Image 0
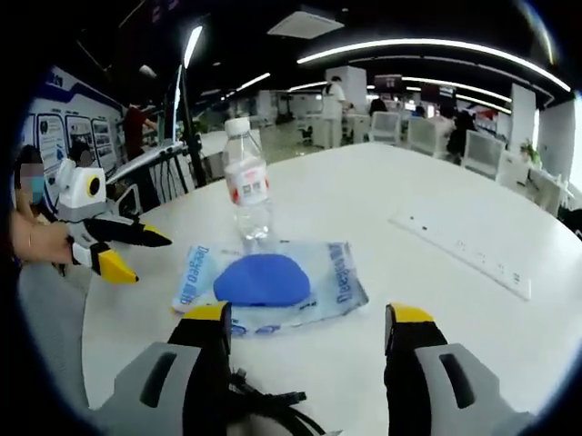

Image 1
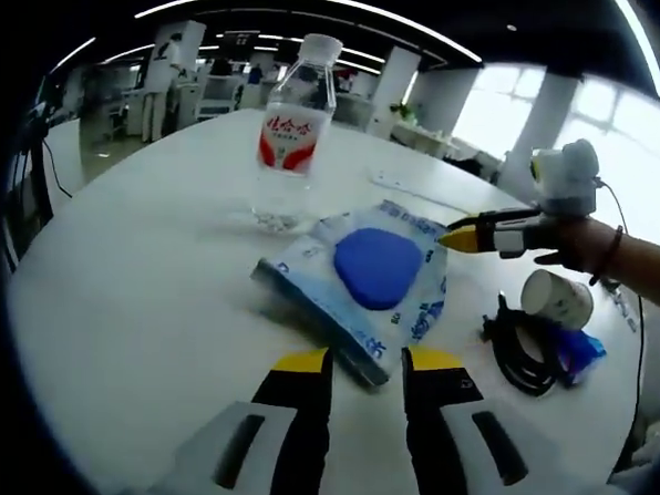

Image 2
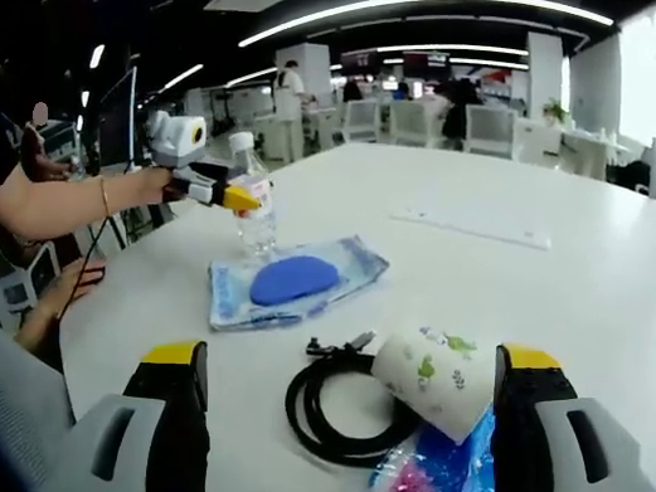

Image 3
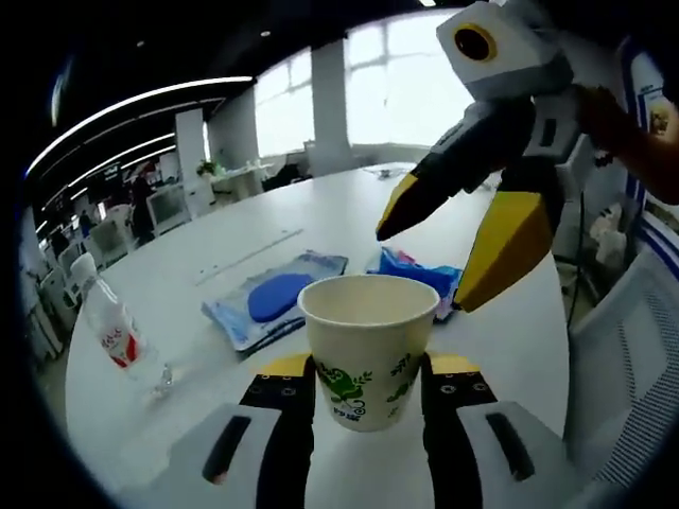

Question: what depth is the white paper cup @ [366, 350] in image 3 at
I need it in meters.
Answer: 0.083 m

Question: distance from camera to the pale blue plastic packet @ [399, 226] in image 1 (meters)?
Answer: 0.263 m

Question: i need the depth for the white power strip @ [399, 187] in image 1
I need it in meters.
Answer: 0.421 m

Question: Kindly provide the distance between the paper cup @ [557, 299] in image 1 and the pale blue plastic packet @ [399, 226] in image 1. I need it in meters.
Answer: 0.200 m

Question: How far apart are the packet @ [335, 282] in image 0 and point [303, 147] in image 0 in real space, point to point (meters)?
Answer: 4.292 m

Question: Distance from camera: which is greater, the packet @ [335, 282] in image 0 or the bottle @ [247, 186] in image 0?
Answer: the bottle

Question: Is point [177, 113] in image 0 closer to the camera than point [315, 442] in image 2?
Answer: no

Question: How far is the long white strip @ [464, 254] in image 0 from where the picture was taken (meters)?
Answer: 0.214 m

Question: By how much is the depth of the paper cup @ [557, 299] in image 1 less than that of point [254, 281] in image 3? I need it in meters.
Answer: 0.181 m

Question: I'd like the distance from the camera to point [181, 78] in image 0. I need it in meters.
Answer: 0.353 m

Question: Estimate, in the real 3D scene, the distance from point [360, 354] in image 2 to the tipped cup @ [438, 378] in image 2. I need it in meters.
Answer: 0.095 m

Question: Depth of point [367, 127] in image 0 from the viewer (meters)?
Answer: 2.814 m

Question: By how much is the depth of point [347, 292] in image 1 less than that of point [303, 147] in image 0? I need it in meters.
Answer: 3.952 m

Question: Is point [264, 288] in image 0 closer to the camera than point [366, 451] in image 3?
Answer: no

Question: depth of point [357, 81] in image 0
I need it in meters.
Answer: 4.098 m

